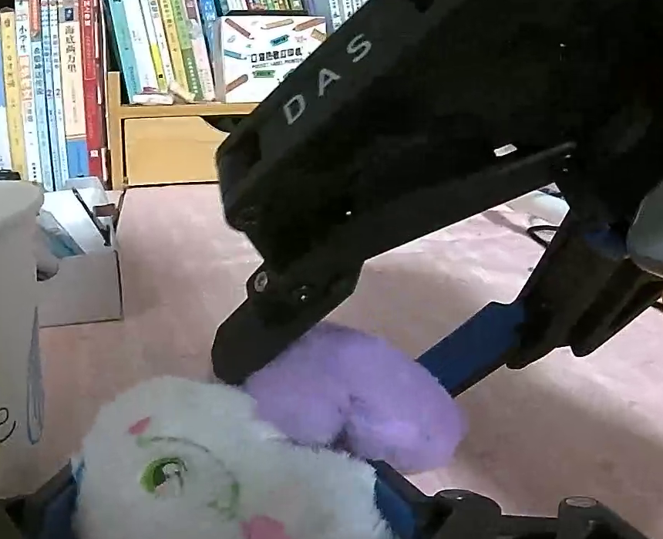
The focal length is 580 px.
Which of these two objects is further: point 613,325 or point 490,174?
point 613,325

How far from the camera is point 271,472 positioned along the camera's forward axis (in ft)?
0.397

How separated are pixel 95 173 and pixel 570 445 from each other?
1.692 ft

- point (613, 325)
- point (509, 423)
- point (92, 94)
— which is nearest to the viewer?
point (613, 325)

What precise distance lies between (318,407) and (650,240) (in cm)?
9.3

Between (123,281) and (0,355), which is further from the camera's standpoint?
(123,281)

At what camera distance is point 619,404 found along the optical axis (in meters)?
0.225

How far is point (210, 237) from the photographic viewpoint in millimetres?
408

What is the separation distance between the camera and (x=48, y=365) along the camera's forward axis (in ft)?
0.723

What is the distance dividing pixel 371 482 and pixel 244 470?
0.029 m

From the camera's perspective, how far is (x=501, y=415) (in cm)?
21.4

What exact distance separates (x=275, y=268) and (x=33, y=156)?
1.788ft

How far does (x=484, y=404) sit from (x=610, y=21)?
163 millimetres

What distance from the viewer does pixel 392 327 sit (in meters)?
0.283

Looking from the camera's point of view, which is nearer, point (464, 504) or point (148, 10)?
point (464, 504)

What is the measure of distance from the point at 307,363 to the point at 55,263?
156mm

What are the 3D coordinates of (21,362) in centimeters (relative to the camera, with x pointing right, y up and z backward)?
(-7.8, -2.3, -12.9)

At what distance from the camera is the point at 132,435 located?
12.3cm

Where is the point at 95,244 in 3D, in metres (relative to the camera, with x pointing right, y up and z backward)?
(-0.121, 0.014, -0.282)

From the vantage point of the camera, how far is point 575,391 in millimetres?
234

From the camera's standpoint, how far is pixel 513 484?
174mm

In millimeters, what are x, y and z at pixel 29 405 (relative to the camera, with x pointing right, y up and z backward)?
(-80, -36, -135)

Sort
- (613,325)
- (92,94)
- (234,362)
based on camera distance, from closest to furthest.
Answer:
(234,362), (613,325), (92,94)
